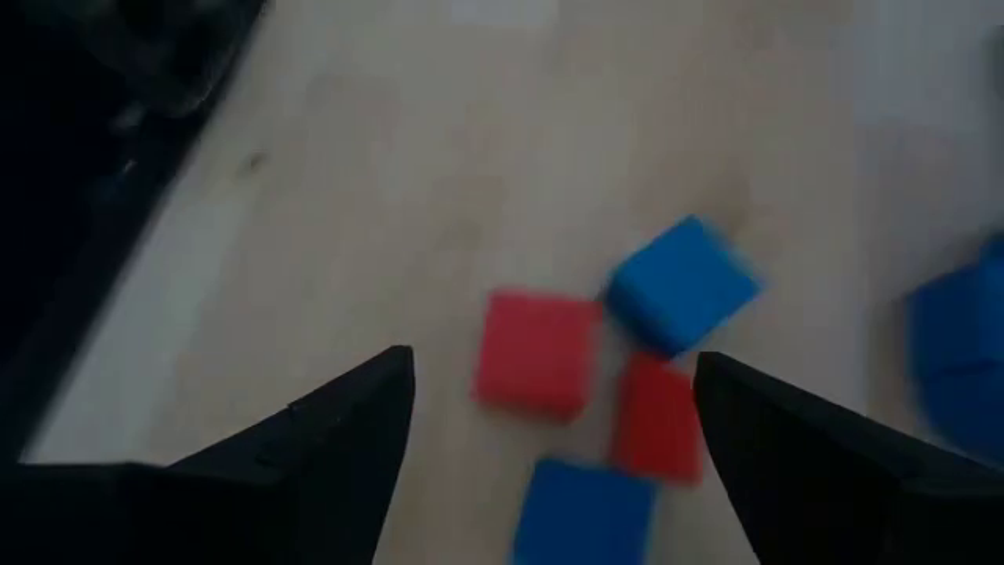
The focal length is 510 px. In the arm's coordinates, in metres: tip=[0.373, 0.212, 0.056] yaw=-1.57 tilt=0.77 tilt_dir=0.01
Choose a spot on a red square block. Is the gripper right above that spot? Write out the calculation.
Red square block: at (535, 368)
Going straight down, the gripper lands at: (548, 393)
Gap right in the picture ≈ -0.003 m
Gap up in the picture ≈ 0.006 m
Picture right, in the arm's axes = (cos(yaw), sin(yaw)) = (cos(-1.57), sin(-1.57)) = (0.001, -1.000)
Picture up, in the arm's axes = (-sin(yaw), cos(yaw)) = (1.000, 0.001)
Move = gap right × picture right + gap up × picture up = -0.003 × (0.001, -1.000) + 0.006 × (1.000, 0.001) = (0.006, 0.003) m
Goal = tip + move = (0.373, 0.212) + (0.006, 0.003) = (0.379, 0.215) m
Distance to move = √(0.006² + 0.003²) = 0.007 m
Lined up (within 0.02 m)? 0.007 < 0.02, so yes
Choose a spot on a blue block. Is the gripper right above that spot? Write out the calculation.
Blue block: at (587, 504)
Going straight down, the gripper lands at: (548, 393)
Gap right in the picture ≈ 0.011 m
Gap up in the picture ≈ -0.027 m
Picture right, in the arm's axes = (cos(yaw), sin(yaw)) = (cos(-1.57), sin(-1.57)) = (0.001, -1.000)
Picture up, in the arm's axes = (-sin(yaw), cos(yaw)) = (1.000, 0.001)
Move = gap right × picture right + gap up × picture up = 0.011 × (0.001, -1.000) + (-0.027) × (1.000, 0.001) = (-0.027, -0.011) m
Goal = tip + move = (0.373, 0.212) + (-0.027, -0.011) = (0.346, 0.201) m
Distance to move = √((-0.027)² + (-0.011)²) = 0.029 m
Lined up (within 0.02 m)? 0.029 ≥ 0.02, so no
